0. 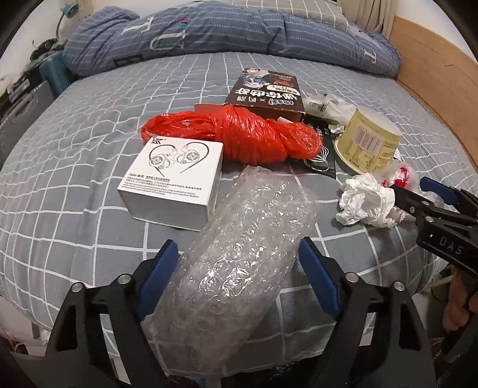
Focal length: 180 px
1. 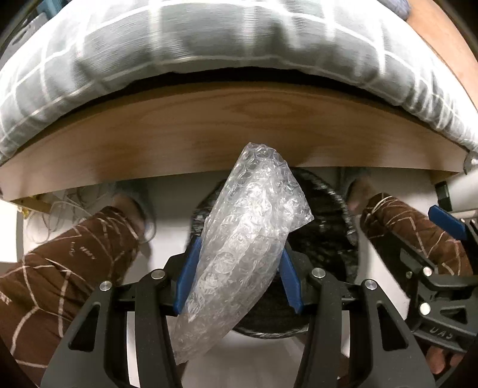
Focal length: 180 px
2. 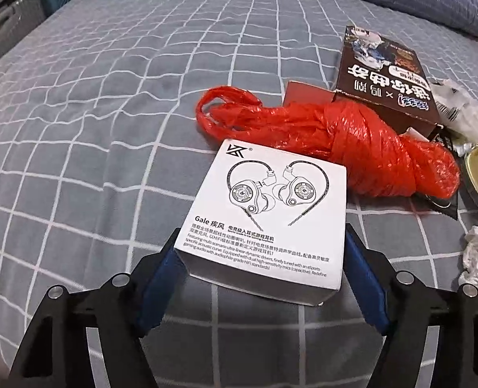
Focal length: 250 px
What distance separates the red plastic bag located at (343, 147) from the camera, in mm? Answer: 127
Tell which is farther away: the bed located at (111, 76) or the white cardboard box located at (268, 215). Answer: bed
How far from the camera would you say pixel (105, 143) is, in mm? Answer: 176
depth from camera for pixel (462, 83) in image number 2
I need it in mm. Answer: 258
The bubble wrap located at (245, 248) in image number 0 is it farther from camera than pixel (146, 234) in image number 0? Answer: No.
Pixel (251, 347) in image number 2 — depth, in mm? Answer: 110
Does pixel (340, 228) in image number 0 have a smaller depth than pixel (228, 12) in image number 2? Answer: Yes.
